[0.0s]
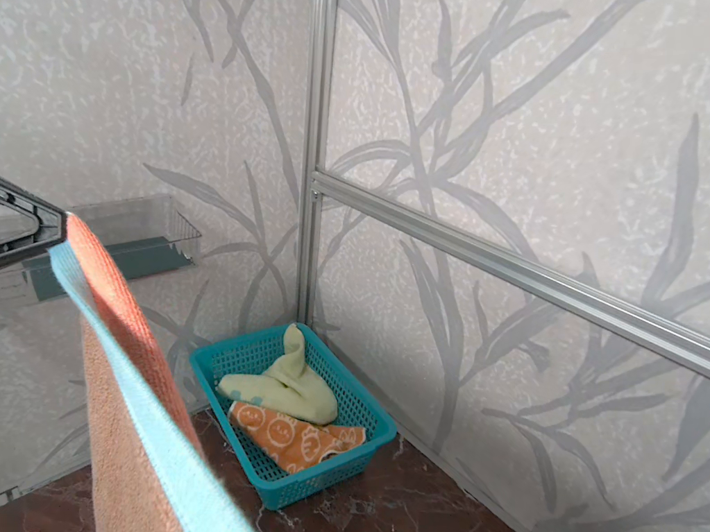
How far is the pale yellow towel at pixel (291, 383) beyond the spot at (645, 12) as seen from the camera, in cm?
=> It's 32.8 centimetres farther away.
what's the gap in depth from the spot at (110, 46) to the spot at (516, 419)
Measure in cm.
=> I'd say 11.9 centimetres.
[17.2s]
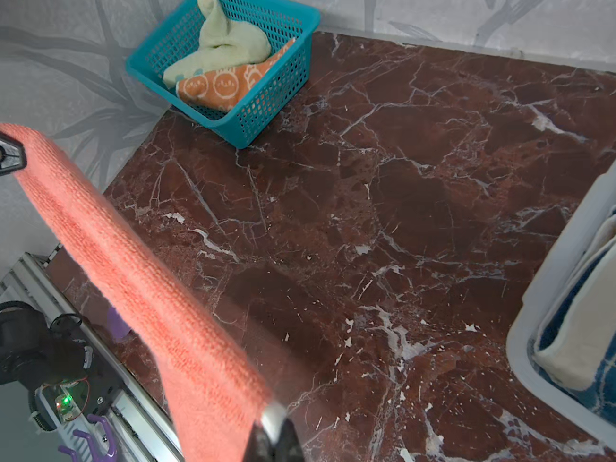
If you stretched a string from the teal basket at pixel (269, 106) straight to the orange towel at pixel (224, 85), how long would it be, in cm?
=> About 11.9 centimetres, straight-line.
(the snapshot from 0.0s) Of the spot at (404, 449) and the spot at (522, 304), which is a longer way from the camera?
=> The farther one is the spot at (404, 449).
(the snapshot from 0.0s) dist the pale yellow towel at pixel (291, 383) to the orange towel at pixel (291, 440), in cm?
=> Around 11.3 centimetres.
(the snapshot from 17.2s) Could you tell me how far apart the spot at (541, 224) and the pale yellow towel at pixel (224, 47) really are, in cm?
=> Roughly 61.9 centimetres in a straight line.
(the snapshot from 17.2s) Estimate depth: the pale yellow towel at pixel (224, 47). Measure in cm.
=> About 66.0 centimetres.
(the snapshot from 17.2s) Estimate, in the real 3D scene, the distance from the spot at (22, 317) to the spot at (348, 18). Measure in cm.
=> That's roughly 76.0 centimetres.
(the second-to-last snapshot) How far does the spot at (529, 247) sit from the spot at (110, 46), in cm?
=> ~64.7 centimetres
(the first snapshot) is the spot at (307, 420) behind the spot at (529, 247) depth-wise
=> Yes
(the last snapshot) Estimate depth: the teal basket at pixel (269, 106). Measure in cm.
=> It's roughly 58.3 centimetres from the lens.
